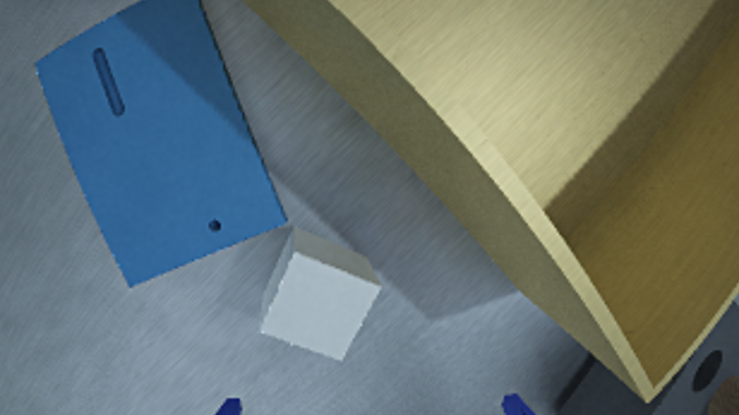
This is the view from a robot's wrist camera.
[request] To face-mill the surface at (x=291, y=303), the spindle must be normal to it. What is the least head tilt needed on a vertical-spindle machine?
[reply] 0 degrees
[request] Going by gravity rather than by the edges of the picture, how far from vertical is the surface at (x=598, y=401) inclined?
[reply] 0 degrees
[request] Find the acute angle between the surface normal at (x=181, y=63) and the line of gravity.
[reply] 0 degrees
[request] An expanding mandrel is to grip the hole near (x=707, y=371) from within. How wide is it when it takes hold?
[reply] 2.6 cm
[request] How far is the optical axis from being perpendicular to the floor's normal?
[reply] 74 degrees
